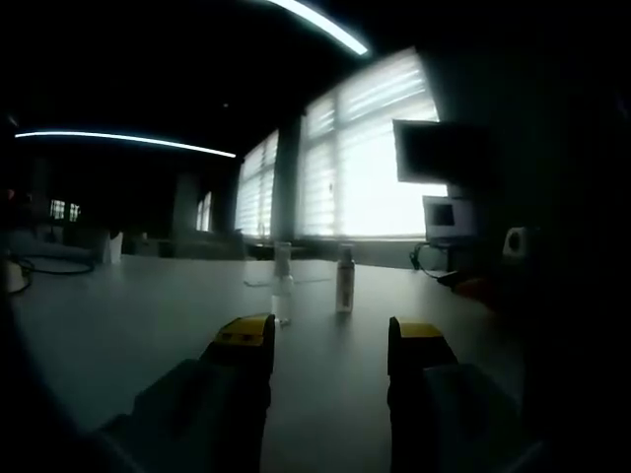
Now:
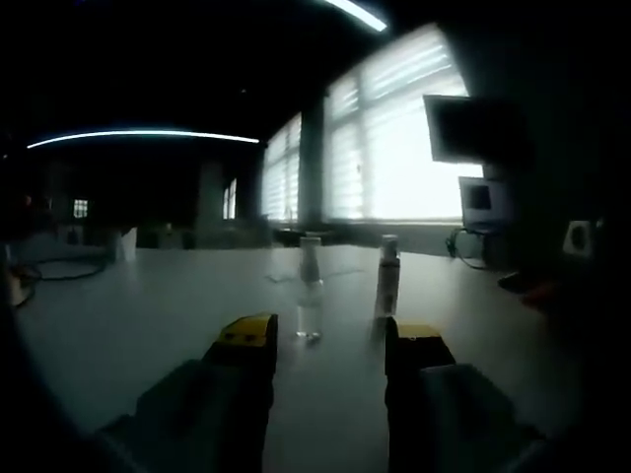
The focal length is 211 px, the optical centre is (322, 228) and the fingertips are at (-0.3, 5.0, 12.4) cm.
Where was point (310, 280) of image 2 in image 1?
[281, 273]
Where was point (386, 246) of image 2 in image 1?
[345, 252]
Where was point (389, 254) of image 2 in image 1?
[346, 259]
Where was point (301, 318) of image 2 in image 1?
[277, 308]
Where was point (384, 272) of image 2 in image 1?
[341, 273]
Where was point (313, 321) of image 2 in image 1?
[285, 311]
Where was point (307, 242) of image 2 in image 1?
[282, 247]
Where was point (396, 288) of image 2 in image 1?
[352, 286]
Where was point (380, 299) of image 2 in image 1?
[339, 296]
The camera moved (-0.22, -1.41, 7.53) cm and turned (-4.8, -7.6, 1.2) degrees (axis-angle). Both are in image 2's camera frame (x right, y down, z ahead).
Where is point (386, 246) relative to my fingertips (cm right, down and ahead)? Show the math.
Match in image 1: (345, 252)
Lens distortion: too large to triangulate
Estimated depth ~ 27.4 cm
Right of the camera ~ 8.7 cm
Down from the camera ~ 2.5 cm
Offset = (right, down, depth) - fingertips = (8.7, 2.5, 27.4) - (-0.3, 5.0, 12.4) = (9.0, -2.5, 15.0) cm
Between the fingers? no
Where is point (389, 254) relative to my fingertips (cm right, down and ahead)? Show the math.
Match in image 1: (346, 259)
Lens distortion: too large to triangulate
Estimated depth ~ 27.0 cm
Right of the camera ~ 9.1 cm
Down from the camera ~ 3.5 cm
Offset = (right, down, depth) - fingertips = (9.1, 3.5, 27.0) - (-0.3, 5.0, 12.4) = (9.4, -1.5, 14.6) cm
Between the fingers? no
